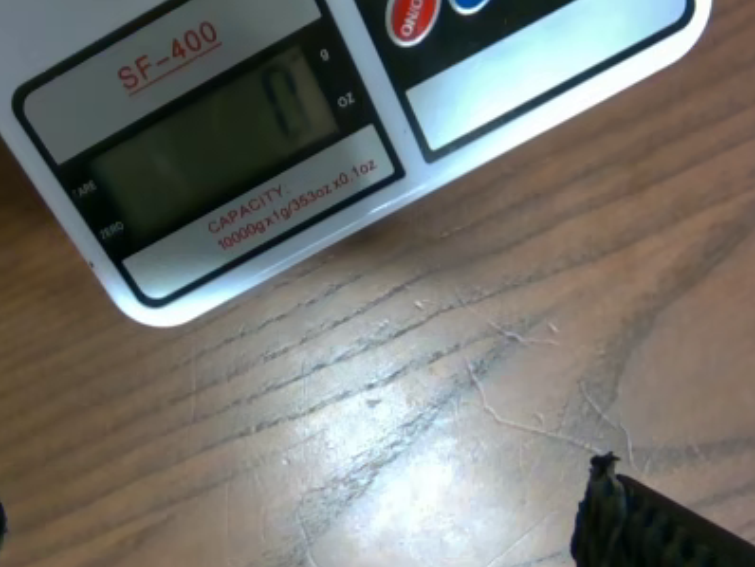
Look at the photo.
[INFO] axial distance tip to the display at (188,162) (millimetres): 64
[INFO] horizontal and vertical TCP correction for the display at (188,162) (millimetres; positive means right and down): -22, -38
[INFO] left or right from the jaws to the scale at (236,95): left
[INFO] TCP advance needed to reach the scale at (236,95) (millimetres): 66
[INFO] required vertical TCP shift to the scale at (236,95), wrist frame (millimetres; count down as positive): -52
